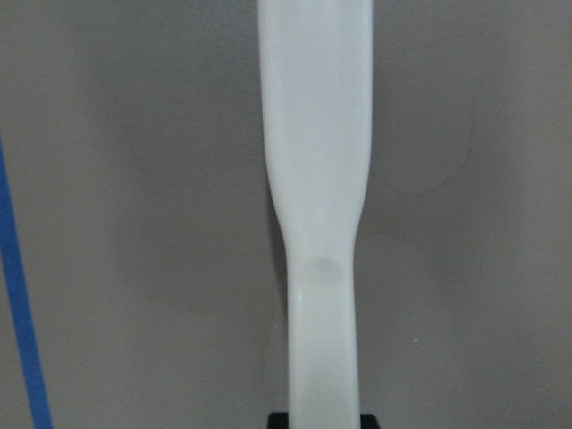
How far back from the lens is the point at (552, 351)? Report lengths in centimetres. ~21.3 cm
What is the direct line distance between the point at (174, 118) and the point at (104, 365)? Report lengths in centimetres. ~13.2 cm
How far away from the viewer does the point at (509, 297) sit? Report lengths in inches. ~8.3 in
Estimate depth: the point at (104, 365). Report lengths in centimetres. ~21.4 cm
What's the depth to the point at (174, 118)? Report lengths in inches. ~7.9 in
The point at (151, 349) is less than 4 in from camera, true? No
